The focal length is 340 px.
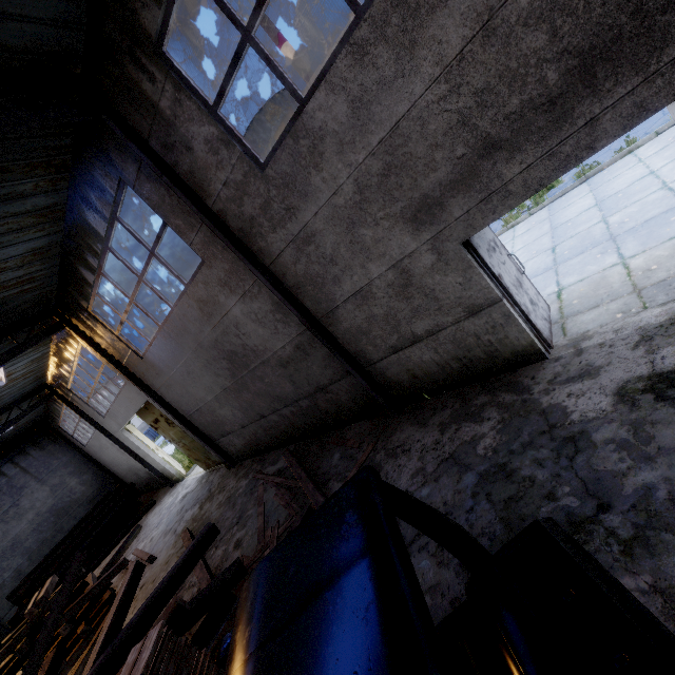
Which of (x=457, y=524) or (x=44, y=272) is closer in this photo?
(x=457, y=524)

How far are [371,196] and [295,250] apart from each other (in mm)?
1632

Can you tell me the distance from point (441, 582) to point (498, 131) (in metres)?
4.89

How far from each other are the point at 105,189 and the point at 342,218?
5019 millimetres

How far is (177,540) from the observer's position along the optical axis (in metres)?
10.8

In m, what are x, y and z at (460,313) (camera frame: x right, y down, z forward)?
(1.86, -0.36, 5.11)

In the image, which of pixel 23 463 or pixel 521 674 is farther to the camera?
pixel 23 463

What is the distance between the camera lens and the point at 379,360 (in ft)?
21.0

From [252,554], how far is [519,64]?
864cm

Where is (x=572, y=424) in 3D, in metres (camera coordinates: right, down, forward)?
(2.72, 1.01, 3.92)

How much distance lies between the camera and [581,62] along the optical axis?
3.09m

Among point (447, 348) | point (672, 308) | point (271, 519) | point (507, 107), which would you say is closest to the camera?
point (507, 107)

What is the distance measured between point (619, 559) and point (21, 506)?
27.7 m

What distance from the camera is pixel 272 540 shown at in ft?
21.1

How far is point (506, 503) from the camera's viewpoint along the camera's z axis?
3.77 meters

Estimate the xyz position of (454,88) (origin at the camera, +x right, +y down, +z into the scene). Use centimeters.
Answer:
(123, -263, 356)

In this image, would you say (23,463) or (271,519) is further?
(23,463)

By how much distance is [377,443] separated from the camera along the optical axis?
655cm

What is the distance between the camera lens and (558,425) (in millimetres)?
4031

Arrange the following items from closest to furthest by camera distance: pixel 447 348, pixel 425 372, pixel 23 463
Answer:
pixel 447 348 → pixel 425 372 → pixel 23 463

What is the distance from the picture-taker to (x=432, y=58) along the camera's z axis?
3.49m

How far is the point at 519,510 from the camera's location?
3602 mm

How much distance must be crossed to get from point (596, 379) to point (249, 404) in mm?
7863
